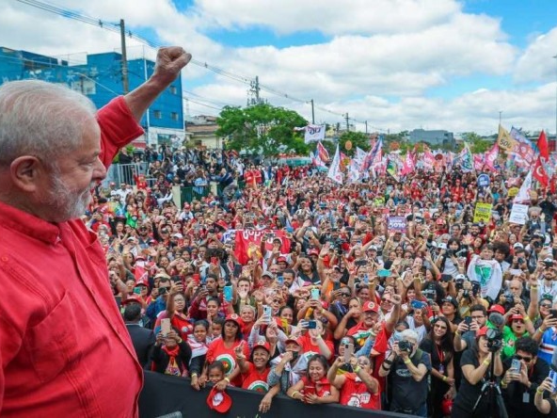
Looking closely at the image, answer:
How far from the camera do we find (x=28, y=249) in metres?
1.07

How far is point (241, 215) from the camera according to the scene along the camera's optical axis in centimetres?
1426

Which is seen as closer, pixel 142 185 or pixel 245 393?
pixel 245 393

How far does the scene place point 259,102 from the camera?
48466 mm

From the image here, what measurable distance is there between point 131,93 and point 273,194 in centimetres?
1769

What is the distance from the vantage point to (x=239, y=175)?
25638 millimetres

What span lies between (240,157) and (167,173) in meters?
13.8

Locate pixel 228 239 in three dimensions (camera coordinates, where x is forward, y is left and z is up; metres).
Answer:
(11.03, 1.10, -0.66)

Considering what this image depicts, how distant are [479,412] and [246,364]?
2.26 m

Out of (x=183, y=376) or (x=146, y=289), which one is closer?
(x=183, y=376)

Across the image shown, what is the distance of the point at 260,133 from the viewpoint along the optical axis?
119 ft

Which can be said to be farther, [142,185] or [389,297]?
[142,185]

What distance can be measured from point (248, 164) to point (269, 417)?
28268 millimetres

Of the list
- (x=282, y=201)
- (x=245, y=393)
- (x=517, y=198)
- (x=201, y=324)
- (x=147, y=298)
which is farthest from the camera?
(x=282, y=201)

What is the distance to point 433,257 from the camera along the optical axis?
10.2 meters

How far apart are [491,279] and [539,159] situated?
30.7 ft

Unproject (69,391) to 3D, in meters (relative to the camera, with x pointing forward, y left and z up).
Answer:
(1.09, 0.45, -0.39)

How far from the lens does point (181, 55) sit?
1.81m

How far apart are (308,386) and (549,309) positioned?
3.36 meters

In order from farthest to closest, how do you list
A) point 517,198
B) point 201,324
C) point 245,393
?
point 517,198
point 201,324
point 245,393

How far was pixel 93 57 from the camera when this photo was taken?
4276cm

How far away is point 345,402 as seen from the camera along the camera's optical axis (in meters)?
4.86

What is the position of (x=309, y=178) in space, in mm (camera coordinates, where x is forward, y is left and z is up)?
(26152, -1544, 1560)
